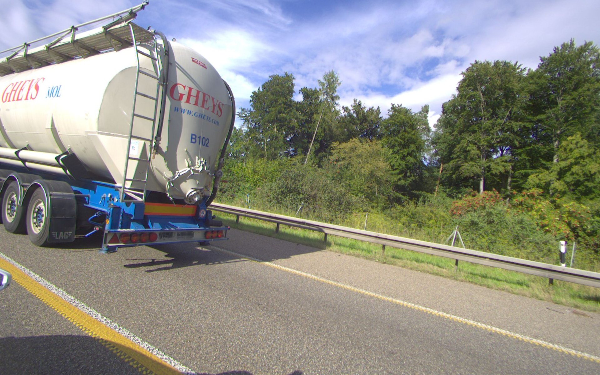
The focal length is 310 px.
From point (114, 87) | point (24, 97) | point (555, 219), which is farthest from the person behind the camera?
point (555, 219)

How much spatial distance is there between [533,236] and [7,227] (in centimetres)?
1817

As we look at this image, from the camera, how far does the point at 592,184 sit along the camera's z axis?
22850mm

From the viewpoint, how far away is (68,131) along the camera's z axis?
5.20 meters

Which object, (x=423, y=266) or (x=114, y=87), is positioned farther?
(x=423, y=266)

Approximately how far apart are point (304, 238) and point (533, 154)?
52.7 m

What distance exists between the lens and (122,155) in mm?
4653

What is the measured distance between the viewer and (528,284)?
25.9ft

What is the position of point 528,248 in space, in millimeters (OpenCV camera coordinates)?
(9813, 2169, 13297)

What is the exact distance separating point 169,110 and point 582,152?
101ft

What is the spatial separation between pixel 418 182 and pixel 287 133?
1247 inches

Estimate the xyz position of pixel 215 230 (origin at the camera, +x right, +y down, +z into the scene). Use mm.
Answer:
(-1640, 631, 5906)

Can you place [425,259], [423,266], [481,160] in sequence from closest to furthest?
[423,266] < [425,259] < [481,160]

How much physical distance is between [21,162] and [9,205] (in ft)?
2.97

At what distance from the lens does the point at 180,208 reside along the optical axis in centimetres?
551

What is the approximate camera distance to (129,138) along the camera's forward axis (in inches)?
183

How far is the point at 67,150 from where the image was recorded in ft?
17.8

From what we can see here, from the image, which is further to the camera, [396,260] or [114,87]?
[396,260]

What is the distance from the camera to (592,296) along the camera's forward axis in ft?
23.9

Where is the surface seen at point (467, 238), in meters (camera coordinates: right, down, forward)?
(7.84, 1.95, 14.57)

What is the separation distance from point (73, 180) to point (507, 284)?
10.0 m

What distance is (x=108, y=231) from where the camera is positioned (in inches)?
302

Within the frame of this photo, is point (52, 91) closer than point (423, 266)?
Yes
